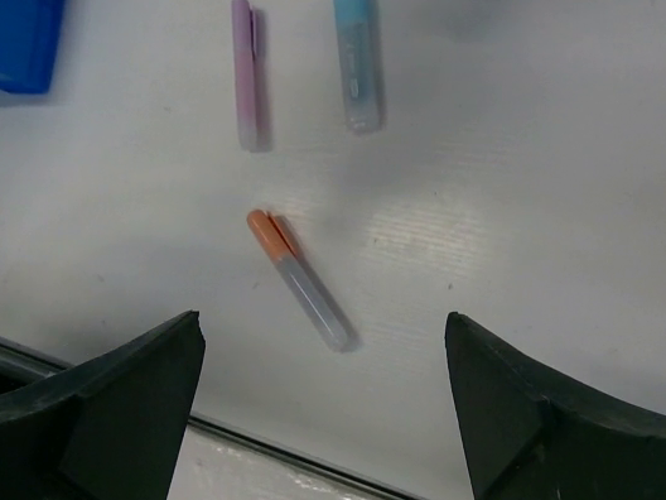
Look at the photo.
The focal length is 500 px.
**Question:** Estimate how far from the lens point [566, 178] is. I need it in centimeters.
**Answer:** roughly 29.3 cm

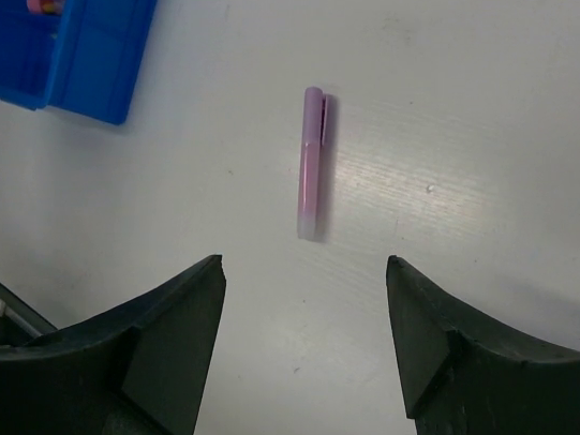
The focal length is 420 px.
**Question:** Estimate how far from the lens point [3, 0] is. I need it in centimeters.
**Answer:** roughly 49.3 cm

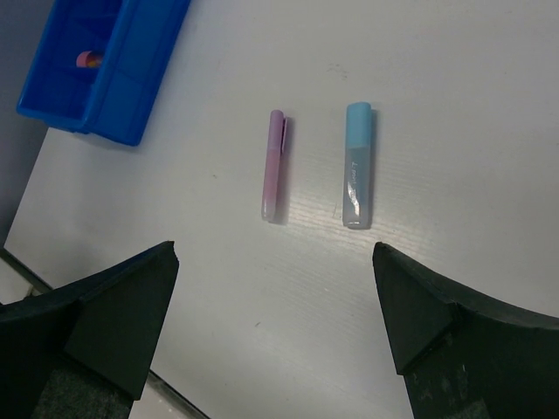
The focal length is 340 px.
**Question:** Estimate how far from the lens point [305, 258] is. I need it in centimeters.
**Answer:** roughly 33.2 cm

